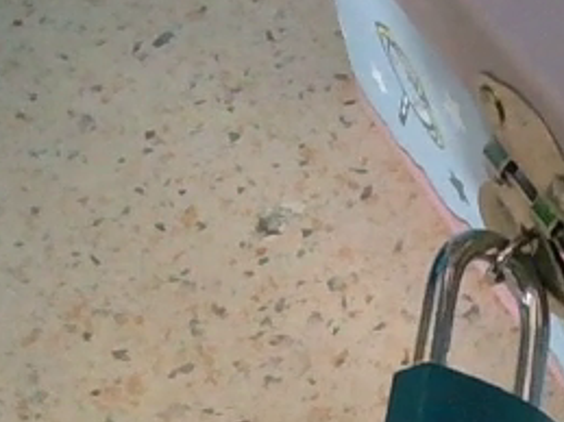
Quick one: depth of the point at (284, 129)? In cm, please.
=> Roughly 19.5 centimeters.
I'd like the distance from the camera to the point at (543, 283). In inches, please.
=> Around 4.3 inches.
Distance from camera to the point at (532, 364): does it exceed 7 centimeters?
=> yep
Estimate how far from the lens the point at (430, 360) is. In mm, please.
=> 99 millimeters from the camera.
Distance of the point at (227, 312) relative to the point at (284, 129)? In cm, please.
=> About 4.6 centimeters.
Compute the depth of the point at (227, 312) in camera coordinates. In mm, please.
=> Looks like 171 millimeters.
